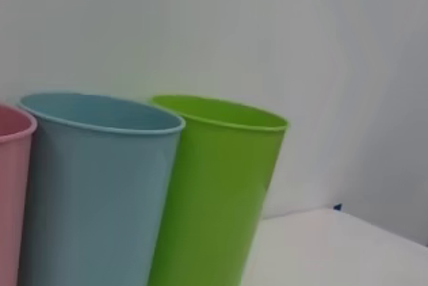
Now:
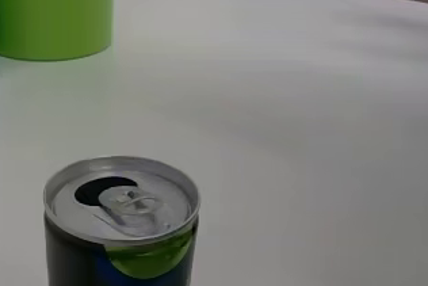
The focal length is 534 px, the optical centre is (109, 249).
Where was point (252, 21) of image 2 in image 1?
[367, 284]
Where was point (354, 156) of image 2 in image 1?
out of view
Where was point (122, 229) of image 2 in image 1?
out of view
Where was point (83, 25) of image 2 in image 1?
[221, 282]
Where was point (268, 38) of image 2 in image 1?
out of view
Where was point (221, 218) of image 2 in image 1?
out of view
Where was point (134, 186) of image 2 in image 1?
out of view
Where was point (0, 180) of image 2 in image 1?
out of view
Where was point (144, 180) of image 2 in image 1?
out of view
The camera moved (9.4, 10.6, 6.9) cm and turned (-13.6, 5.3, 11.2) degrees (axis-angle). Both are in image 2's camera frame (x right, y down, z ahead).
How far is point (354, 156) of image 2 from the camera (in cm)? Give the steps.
Same point in image 1: out of view, so can't triangulate
Estimated depth ≈ 41.2 cm
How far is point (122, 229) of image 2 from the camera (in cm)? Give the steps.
Same point in image 1: out of view, so can't triangulate
Estimated depth ≈ 16.6 cm
